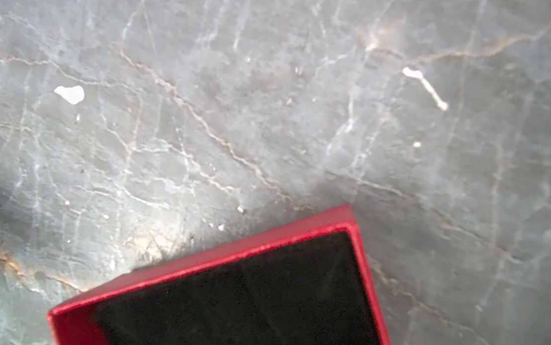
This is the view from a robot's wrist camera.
depth from camera for point (117,125)
In cm, please. Digits only. 11.5
I want to know how far point (499,132) is from the camera. In cm, please. Digits only. 9.4
Under 8 centimeters from the camera, point (189,45)? (yes/no) No.
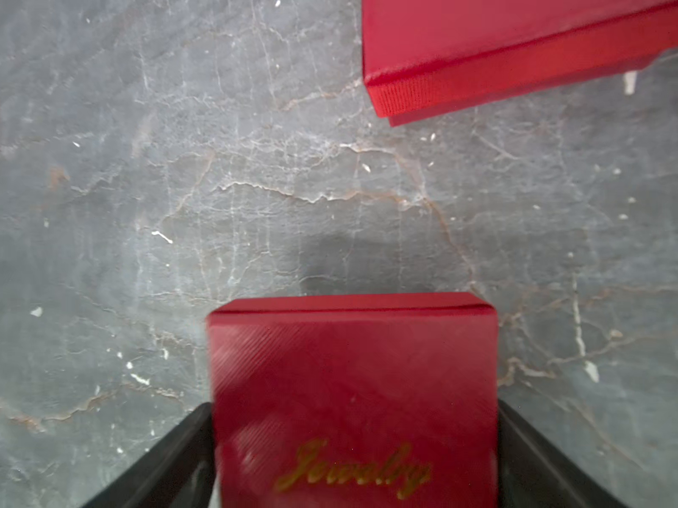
depth from camera for point (359,192)
In cm, please. Digits only. 11.9
I want to know how far point (64,315) is from the camera. In cm, please. Digits only. 18.4
Under 3.6 centimeters from the camera, point (579,361)? (yes/no) No.
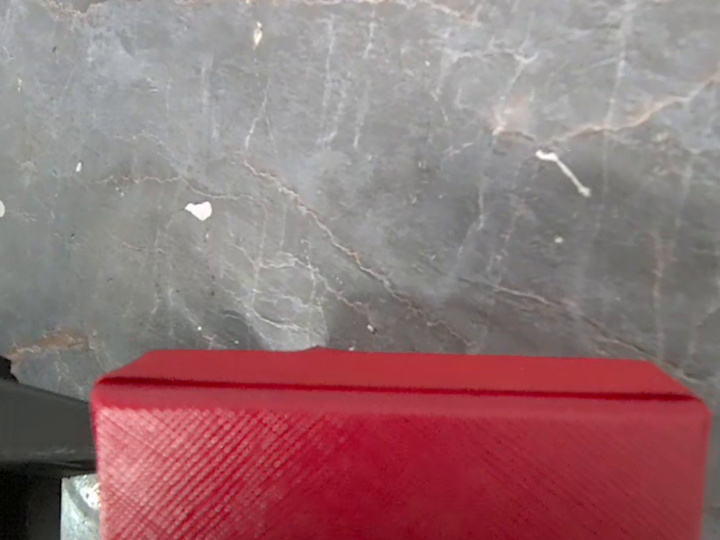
depth from camera for point (290,28)
In cm, please. Digits only. 17.5
I want to know how far point (40,441) is from the camera. In cm, please. Digits only. 14.6
Under 10 centimeters from the camera, point (78,266)? (yes/no) No.
